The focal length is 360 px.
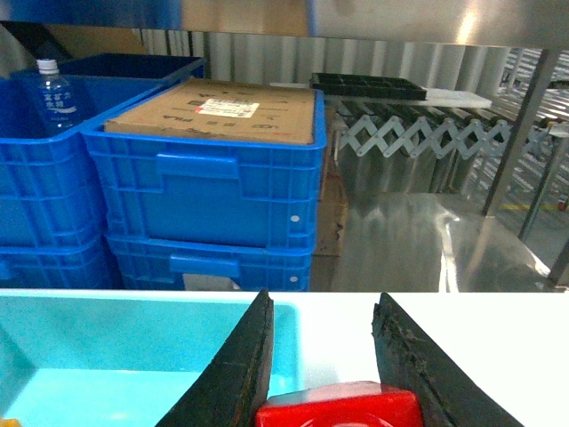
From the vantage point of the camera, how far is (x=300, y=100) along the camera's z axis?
72.0cm

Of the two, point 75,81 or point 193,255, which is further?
point 75,81

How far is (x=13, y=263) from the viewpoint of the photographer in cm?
50.5

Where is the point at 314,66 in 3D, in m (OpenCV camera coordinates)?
(0.101, -0.677, 1.540)

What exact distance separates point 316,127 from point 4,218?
0.446 metres

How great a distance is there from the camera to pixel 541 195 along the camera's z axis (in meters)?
1.240

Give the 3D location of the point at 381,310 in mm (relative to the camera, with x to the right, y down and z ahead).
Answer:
(24, 23, 93)

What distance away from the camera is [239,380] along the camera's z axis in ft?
0.220

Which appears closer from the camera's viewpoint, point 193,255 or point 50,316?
point 50,316

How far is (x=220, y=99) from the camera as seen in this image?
701 mm

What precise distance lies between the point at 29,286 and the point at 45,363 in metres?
0.191

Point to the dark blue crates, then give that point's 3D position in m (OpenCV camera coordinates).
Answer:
(210,178), at (-0.108, -0.058, 0.475)

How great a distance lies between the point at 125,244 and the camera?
530mm

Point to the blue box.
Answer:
(133,334)

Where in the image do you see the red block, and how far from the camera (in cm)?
[338, 405], 6.8 cm

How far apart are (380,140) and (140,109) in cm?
80.3

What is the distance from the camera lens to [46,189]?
453mm

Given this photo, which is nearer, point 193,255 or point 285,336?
point 285,336

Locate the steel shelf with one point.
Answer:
(419, 241)

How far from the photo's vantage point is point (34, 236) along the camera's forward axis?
18.99 inches

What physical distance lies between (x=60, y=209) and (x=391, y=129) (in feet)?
3.194
